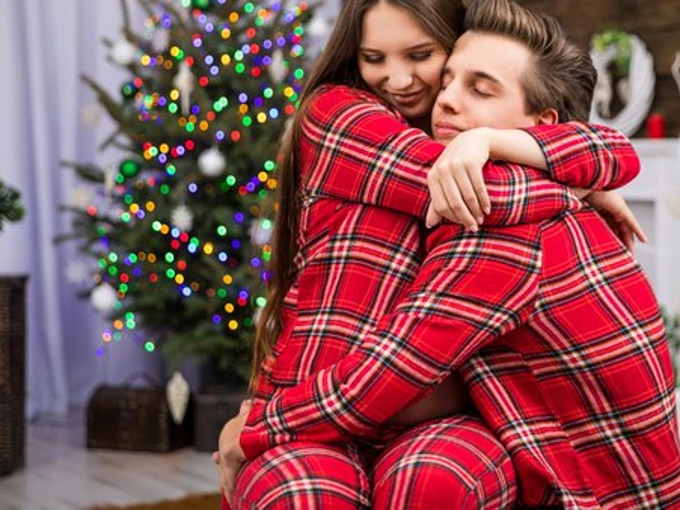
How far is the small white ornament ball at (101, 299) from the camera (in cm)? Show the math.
Opposite edges: (103, 282), (103, 313)
True size ≈ 10.6 cm
Size in the image = 313 - 282 = 31 px
Focal length ≈ 1200 px
Distance = focal length · true size / size in the image = 1200 · 10.6 / 31 = 410.3 cm
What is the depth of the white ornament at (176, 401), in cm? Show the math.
Opposite edges: (177, 370), (177, 425)
True size ≈ 18.7 cm
Size in the image = 425 - 370 = 55 px
Distance = focal length · true size / size in the image = 1200 · 18.7 / 55 = 408.0 cm
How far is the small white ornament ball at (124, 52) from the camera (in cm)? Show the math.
Opposite edges: (108, 52), (136, 52)
True size ≈ 9.7 cm
Size in the image = 136 - 108 = 28 px
Distance = focal length · true size / size in the image = 1200 · 9.7 / 28 = 415.7 cm
